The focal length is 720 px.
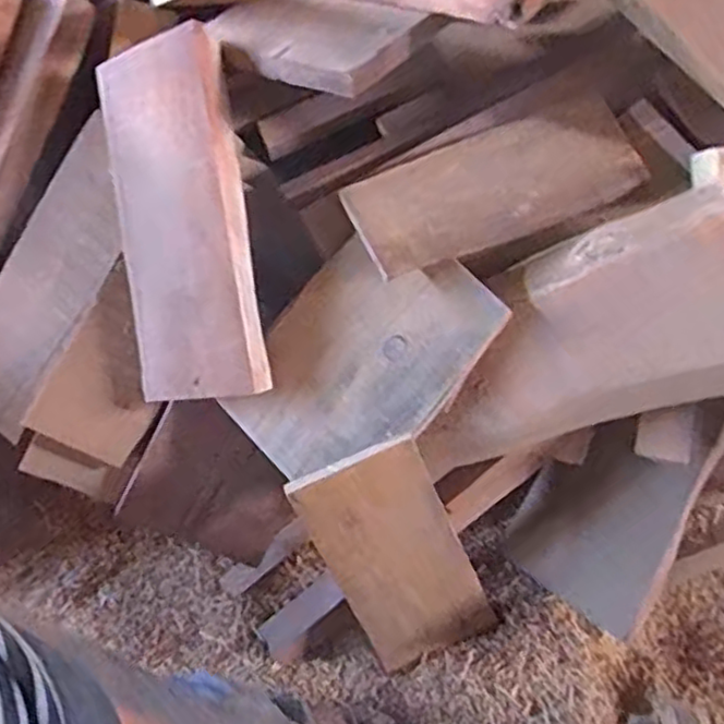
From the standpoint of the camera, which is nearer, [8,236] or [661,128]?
[661,128]

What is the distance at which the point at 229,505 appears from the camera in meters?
1.05

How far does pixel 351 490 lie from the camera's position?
2.908 ft

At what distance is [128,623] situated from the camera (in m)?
1.15

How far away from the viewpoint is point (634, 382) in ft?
2.75

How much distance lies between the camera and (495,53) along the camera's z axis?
106.8 cm

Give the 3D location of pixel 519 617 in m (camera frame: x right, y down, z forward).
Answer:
(0.218, 0.354, 0.995)

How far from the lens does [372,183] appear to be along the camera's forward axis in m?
0.91

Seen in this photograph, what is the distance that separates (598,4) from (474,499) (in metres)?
0.72

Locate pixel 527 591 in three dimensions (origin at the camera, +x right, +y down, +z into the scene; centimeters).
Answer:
(23.1, 32.1, 100.4)

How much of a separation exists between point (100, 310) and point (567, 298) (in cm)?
60.5

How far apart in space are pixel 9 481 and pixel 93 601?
24.8 centimetres

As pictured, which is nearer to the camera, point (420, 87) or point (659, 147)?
point (659, 147)

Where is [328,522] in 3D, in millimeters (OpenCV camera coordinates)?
(-42, 204, 913)

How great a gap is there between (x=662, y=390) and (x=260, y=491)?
563 millimetres

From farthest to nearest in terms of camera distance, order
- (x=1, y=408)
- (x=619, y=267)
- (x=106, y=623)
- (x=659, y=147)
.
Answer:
(x=106, y=623) > (x=1, y=408) > (x=659, y=147) > (x=619, y=267)

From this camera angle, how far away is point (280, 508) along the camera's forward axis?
1056mm

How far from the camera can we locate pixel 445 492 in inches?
37.43

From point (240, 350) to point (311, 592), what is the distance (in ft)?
1.26

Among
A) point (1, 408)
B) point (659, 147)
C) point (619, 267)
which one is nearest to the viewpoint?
point (619, 267)

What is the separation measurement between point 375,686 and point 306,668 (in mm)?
103

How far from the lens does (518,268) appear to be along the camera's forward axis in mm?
896
